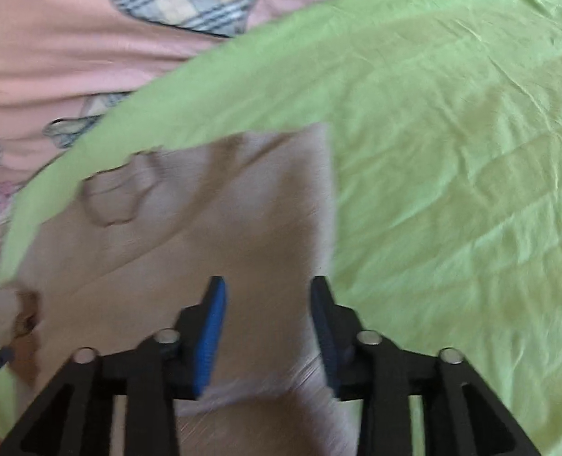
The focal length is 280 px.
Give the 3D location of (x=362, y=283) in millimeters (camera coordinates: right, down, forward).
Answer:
(47, 32, 155)

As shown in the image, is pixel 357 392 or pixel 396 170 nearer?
pixel 357 392

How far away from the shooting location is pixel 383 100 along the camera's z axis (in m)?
0.202

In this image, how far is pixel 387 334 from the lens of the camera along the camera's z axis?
0.442ft

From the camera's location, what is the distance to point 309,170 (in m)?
0.188

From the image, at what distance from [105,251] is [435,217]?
11.90 inches

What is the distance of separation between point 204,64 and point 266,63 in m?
0.092

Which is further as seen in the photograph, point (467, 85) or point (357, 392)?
point (467, 85)

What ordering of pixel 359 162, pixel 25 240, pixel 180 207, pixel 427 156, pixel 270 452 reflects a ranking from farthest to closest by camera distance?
pixel 25 240 > pixel 180 207 > pixel 359 162 > pixel 427 156 > pixel 270 452

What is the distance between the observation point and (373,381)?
66 mm

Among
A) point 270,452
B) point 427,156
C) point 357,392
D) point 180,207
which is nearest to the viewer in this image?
point 357,392

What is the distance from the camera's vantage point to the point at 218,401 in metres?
0.147

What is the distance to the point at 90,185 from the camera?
30.2 centimetres

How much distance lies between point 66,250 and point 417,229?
0.380 meters

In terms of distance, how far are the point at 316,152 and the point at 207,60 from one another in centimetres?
23.1

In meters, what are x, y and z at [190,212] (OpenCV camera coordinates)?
(-0.082, -0.013, 0.246)

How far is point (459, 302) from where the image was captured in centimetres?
12.3

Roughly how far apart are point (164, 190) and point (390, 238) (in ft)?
0.699

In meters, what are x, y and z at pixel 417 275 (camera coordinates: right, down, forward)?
(0.075, 0.027, 0.142)

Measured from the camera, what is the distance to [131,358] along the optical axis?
0.219ft

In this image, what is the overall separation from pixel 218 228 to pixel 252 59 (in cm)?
21.1

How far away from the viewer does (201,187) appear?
0.249 metres

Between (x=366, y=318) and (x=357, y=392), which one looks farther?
(x=366, y=318)
